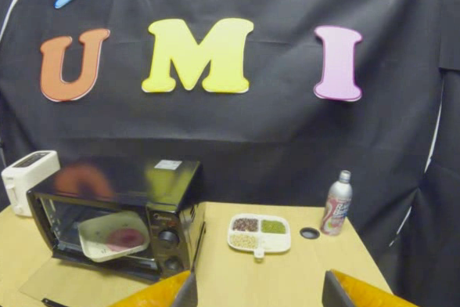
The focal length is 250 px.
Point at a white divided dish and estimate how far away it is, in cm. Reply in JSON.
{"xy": [255, 241], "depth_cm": 59.0}
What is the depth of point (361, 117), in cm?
74.6
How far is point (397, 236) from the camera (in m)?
0.90
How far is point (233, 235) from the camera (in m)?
0.61
